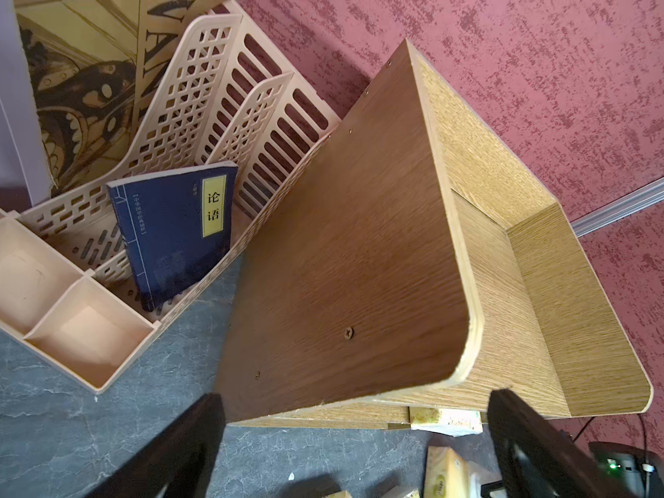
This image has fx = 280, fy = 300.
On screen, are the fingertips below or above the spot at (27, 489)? above
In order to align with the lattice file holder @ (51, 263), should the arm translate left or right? left
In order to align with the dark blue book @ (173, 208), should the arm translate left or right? left
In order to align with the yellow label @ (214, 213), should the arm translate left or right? left
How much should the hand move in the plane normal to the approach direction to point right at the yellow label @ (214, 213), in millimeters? 193 left, then 46 down
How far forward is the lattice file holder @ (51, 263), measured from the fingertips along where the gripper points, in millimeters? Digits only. 194
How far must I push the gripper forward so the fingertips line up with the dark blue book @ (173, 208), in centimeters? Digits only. 24.7
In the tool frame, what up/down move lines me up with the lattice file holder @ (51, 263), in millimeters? 60 down
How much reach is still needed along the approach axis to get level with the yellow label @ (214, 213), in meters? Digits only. 0.296
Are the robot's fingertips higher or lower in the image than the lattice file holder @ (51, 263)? lower
